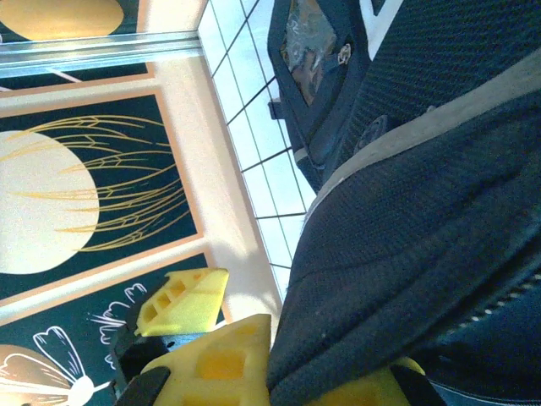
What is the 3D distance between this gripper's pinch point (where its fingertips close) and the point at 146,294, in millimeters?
165

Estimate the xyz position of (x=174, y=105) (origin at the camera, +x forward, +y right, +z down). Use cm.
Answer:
(70.8, -20.3, -21.5)

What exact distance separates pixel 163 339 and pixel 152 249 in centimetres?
48.6

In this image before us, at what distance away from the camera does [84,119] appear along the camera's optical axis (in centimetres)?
63.8

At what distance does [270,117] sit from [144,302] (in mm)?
365

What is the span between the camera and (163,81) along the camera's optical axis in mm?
701

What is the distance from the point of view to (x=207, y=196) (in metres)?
0.726

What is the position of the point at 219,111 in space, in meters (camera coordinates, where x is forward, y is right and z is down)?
(0.733, -0.112, -0.209)

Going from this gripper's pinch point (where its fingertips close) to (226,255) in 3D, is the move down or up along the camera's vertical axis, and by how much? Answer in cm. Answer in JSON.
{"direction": "down", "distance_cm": 7.2}

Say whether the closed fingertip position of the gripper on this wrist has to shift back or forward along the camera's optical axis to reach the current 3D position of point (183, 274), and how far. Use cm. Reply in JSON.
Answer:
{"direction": "forward", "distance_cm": 13.4}

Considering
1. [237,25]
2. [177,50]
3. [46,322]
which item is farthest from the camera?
[177,50]

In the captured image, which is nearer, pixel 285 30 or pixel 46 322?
pixel 285 30

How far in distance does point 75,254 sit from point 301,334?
66.8 cm

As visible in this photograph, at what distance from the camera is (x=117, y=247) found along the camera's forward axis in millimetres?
654

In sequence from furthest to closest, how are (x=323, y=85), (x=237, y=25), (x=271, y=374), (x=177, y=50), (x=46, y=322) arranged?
(x=177, y=50), (x=46, y=322), (x=237, y=25), (x=323, y=85), (x=271, y=374)

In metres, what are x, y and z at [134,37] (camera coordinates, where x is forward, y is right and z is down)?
(0.648, -0.265, -0.331)

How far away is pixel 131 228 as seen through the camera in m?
0.665

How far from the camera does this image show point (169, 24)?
63.9 centimetres

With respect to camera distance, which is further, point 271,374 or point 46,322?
point 46,322

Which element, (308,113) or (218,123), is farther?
(218,123)

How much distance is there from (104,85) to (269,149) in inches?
14.65

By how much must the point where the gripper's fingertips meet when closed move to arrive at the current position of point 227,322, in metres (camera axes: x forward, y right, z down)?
(0.641, -0.095, 0.221)

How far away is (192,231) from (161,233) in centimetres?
6.2

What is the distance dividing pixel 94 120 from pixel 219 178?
270 mm

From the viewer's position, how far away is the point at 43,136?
24.04 inches

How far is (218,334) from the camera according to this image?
7.7 cm

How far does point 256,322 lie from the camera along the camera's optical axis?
0.083 meters
